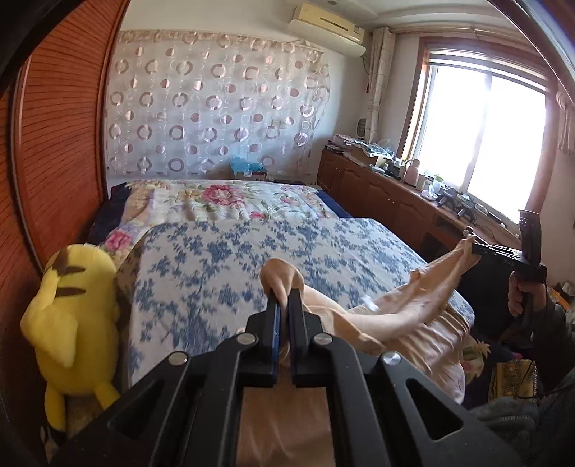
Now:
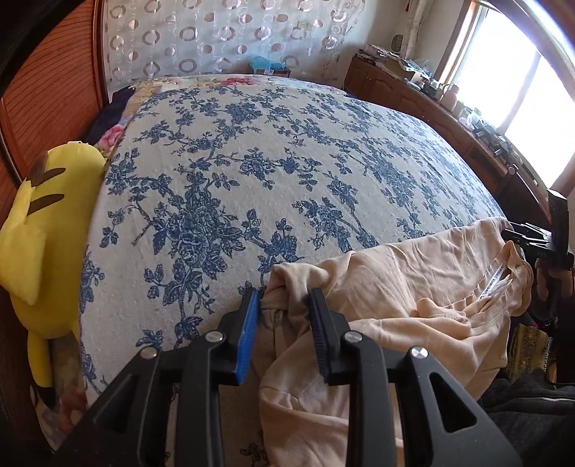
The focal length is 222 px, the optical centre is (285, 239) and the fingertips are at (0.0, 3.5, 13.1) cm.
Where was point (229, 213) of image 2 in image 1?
[212, 328]
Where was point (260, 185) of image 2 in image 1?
[229, 311]
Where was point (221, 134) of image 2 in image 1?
[205, 273]
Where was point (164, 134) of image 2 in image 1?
[168, 269]
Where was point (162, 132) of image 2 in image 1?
[166, 267]
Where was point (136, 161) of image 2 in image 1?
[153, 289]
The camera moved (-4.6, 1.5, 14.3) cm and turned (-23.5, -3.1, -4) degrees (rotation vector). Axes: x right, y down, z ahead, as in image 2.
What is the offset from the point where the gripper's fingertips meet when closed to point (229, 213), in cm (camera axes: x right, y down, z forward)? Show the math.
Match in image 1: (212, 328)
Lens distortion: too large to triangulate
Estimated depth ≈ 16.3 cm
Right of the camera = (x − centre x) × depth ÷ focal length = (229 − 285) × 16.3 ÷ 222 = -4.1 cm
Down from the camera = (y − centre y) × depth ÷ focal length = (213 − 239) × 16.3 ÷ 222 = -1.9 cm
Offset = (right, down, depth) − fingertips = (-4.1, -1.9, 16.3) − (0.0, 3.5, 13.1) = (-4.1, -5.4, 3.2) cm
Would the fingertips close on that exact spot? no
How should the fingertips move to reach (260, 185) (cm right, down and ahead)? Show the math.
Match in image 1: (229, 311)
Lens distortion: too large to triangulate
Estimated depth ≈ 18.6 cm
Right of the camera = (x − centre x) × depth ÷ focal length = (260 − 285) × 18.6 ÷ 222 = -2.1 cm
Down from the camera = (y − centre y) × depth ÷ focal length = (185 − 239) × 18.6 ÷ 222 = -4.5 cm
Offset = (right, down, depth) − fingertips = (-2.1, -4.5, 18.6) − (0.0, 3.5, 13.1) = (-2.1, -8.0, 5.5) cm
Would the fingertips close on that exact spot? no
